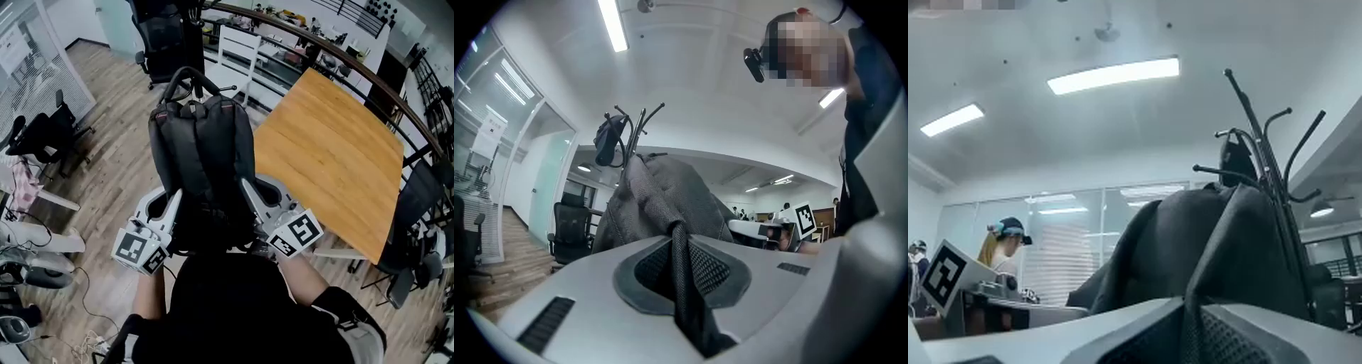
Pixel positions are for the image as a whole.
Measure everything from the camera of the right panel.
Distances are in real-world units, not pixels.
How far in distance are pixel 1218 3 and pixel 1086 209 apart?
2.858 m

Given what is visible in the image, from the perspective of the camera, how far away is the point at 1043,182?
3.148 meters

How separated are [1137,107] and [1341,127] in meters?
2.270

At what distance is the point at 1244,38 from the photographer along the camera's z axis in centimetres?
194.3

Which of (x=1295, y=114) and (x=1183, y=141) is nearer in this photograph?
(x=1295, y=114)

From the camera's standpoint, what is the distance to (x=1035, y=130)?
10.312ft

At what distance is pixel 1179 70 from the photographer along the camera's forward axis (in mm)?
1722

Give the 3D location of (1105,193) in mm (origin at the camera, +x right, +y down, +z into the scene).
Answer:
(-381, 151, 2795)

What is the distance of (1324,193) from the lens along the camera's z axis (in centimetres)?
342.5

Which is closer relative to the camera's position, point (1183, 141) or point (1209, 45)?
point (1209, 45)

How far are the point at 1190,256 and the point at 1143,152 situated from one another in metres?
2.823

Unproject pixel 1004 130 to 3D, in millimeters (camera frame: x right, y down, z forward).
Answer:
(-2080, -819, 3232)

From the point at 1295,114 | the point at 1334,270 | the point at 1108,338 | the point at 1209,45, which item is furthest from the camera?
the point at 1334,270

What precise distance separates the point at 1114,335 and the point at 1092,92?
2907 mm

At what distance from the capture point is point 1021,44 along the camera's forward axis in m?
2.400

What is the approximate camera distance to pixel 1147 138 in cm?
295.2

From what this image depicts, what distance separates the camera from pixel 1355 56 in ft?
2.664
